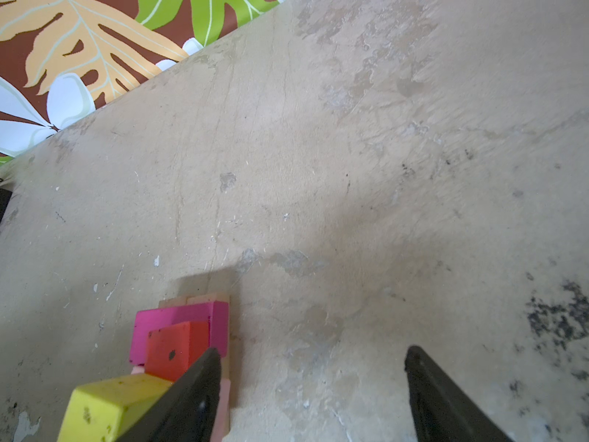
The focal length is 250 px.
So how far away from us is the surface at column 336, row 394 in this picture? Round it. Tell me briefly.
Estimated at 5 inches.

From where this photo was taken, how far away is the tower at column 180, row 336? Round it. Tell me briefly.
Estimated at 5 inches.

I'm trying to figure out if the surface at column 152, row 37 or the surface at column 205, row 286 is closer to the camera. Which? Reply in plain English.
The surface at column 205, row 286, by the look of it.

